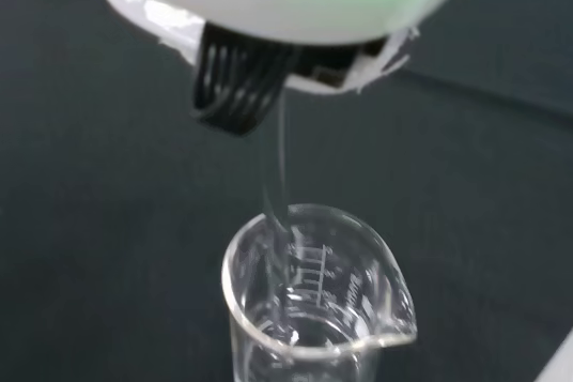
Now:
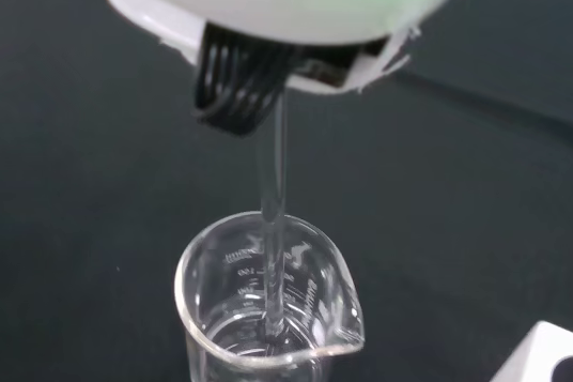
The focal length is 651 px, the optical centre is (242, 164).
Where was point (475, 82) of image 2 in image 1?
[496, 83]
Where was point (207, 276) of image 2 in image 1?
[253, 273]
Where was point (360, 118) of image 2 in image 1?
[384, 121]
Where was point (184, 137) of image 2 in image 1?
[209, 145]
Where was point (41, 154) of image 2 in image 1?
[67, 166]
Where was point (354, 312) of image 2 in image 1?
[404, 302]
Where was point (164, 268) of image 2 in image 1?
[196, 269]
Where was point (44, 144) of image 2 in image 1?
[70, 157]
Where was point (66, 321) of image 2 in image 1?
[102, 329]
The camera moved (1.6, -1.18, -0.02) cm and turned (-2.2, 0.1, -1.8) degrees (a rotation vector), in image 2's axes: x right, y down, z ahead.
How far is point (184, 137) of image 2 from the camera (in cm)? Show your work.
Match in image 1: (209, 145)
Lens distortion: small
Without the rotation = (209, 145) rotated by (2.2, -0.1, 1.8) degrees = (209, 119)
Disparity in x = 209 - 184 = 25 px
Pixels from centre = 209 - 242 = -33 px
Depth = (focal length × move right - pixels from centre × move ahead) / disparity = (651 × 1.6 - (-33) × (-0.02)) / 25 = (1041.6 - 0.66) / 25 = 1040.94 / 25 = 41.6 cm
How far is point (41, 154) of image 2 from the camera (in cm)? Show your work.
Match in image 1: (67, 166)
Lens distortion: small
Without the rotation = (67, 166) rotated by (2.2, -0.1, 1.8) degrees = (66, 135)
Disparity in x = 66 - 41 = 25 px
Pixels from centre = 66 - 242 = -176 px
Depth = (focal length × move right - pixels from centre × move ahead) / disparity = (651 × 1.6 - (-176) × (-0.02)) / 25 = (1041.6 - 3.52) / 25 = 1038.08 / 25 = 41.5 cm
